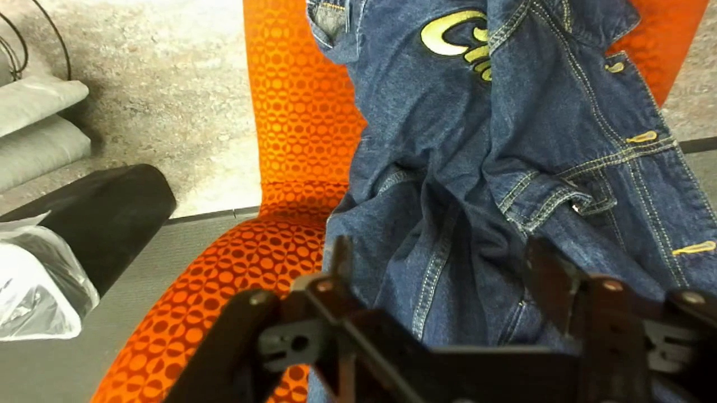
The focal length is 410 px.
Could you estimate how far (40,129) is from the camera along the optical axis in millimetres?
1114

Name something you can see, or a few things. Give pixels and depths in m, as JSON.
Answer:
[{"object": "denim jacket", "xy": [504, 145], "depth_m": 0.368}]

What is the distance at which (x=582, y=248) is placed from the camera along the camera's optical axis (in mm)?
328

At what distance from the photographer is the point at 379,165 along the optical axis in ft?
1.38

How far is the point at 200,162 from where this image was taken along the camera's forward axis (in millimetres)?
1325

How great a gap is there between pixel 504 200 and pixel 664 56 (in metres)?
0.24

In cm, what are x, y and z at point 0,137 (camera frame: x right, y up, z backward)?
(-82.0, 14.6, -93.9)

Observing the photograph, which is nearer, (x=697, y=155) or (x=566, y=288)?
(x=566, y=288)

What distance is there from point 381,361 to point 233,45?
1171 mm

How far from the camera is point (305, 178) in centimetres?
57.1

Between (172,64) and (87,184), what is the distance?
463 millimetres

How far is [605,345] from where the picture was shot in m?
0.09

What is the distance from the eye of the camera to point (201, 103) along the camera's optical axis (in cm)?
121.6

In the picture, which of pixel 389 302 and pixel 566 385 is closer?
pixel 566 385

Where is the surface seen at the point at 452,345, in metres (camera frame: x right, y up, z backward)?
(0.067, -0.104, -0.298)

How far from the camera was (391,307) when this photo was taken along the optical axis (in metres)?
0.34

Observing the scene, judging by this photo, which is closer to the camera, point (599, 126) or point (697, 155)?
point (599, 126)

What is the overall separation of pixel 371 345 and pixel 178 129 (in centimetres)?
133.9
